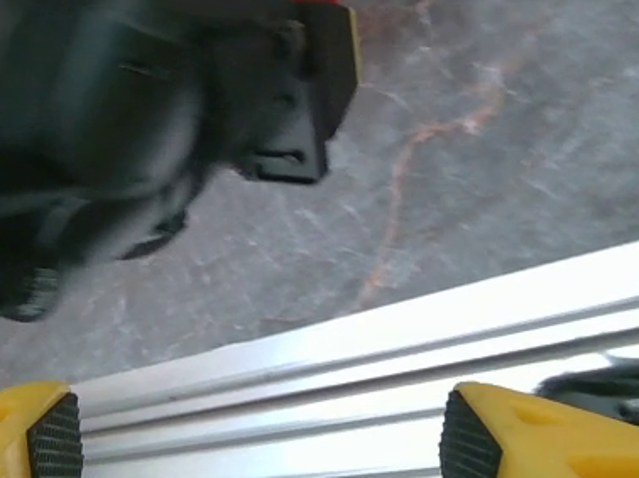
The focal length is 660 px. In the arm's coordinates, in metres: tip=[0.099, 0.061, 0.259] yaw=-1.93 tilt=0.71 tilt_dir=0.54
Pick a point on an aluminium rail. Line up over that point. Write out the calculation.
Aluminium rail: pixel (386, 338)
Spot straight below the gripper: (567, 223)
Error right in the picture: about -0.088 m
Error up in the picture: about -0.067 m
Picture right, in the arm's axes = (cos(yaw), sin(yaw)) = (cos(-1.93), sin(-1.93)) = (-0.352, -0.936)
Picture up, in the arm's axes = (-sin(yaw), cos(yaw)) = (0.936, -0.352)
Move = error right * picture right + error up * picture up = -0.088 * (-0.352, -0.936) + (-0.067) * (0.936, -0.352) = (-0.032, 0.106) m
Goal = tip + move = (0.099, 0.061) + (-0.032, 0.106) = (0.067, 0.167) m
Distance to move = sqrt((-0.032)^2 + 0.106^2) = 0.111 m
Lined up before the move (within 0.02 m)? 0.111 >= 0.02, so no
